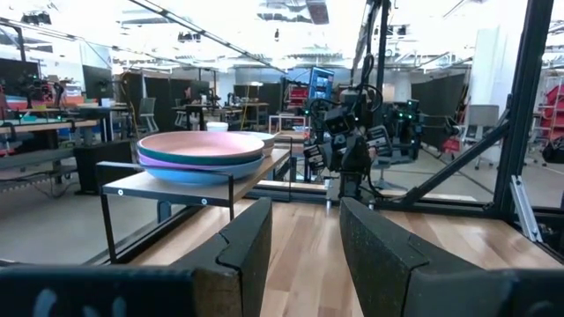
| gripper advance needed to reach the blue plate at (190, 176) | 25.7 centimeters |
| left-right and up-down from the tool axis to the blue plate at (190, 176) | 13.6 centimeters to the left, 9.6 centimeters down |
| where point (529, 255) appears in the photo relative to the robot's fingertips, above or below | below |
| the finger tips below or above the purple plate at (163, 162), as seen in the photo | below |
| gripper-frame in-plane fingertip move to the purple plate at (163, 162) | 17.1 centimeters to the left, 7.6 centimeters down |
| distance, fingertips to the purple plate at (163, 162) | 31.9 centimeters |
